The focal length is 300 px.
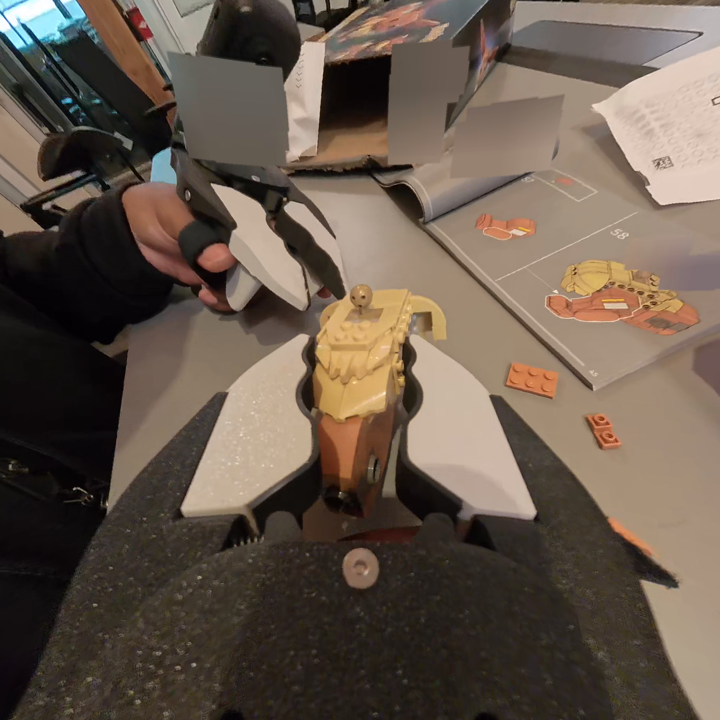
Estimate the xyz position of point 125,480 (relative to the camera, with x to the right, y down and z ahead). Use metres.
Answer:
(-0.164, 0.084, 0.211)

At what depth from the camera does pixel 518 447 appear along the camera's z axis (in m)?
0.076

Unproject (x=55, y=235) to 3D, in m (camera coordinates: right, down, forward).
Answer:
(-0.262, -0.107, 0.259)

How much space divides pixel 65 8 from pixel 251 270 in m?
6.270

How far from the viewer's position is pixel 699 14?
35.9 centimetres

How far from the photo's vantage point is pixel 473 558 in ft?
0.168

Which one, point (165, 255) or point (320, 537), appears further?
point (165, 255)

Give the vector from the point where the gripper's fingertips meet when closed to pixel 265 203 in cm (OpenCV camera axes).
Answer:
(-6.8, -10.5, 7.6)

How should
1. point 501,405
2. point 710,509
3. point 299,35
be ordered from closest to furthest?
point 501,405 < point 710,509 < point 299,35

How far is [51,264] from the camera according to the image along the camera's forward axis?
10.22 inches

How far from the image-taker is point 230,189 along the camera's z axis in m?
0.187

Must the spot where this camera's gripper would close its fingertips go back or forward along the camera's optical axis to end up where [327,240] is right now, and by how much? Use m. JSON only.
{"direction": "forward", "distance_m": 0.068}

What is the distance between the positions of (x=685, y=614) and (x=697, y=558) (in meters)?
0.022

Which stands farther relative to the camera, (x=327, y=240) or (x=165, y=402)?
(x=165, y=402)

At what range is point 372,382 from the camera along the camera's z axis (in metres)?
0.114

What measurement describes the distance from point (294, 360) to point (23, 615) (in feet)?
0.619

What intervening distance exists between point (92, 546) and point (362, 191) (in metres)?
0.368

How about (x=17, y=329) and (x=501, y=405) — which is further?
(x=17, y=329)

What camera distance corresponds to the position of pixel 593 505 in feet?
0.210

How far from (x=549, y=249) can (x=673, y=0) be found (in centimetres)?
399.6

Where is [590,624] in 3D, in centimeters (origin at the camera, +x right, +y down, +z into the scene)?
(3.6, 4.1, 4.7)

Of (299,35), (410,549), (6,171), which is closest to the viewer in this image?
(410,549)

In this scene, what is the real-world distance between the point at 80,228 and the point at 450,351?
31.1 cm

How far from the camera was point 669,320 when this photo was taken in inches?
6.73

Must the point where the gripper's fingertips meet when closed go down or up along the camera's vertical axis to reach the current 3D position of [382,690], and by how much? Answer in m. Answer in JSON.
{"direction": "down", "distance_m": 0.051}

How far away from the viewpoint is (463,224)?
259 millimetres

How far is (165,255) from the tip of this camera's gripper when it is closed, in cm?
19.6
